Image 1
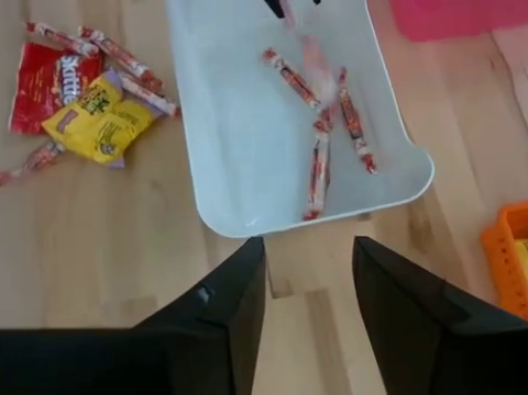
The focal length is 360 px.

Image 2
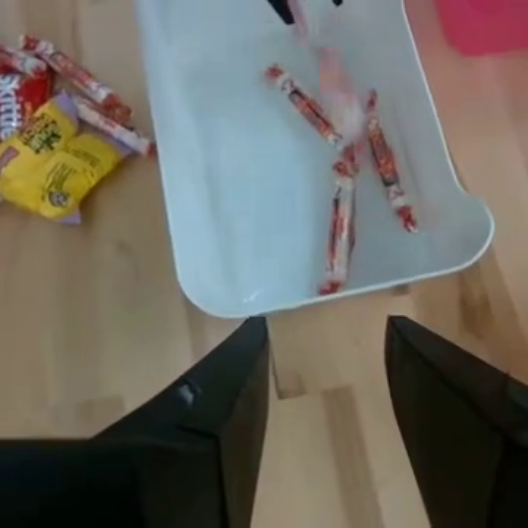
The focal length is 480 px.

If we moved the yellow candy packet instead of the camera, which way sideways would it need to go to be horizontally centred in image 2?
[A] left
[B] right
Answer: B
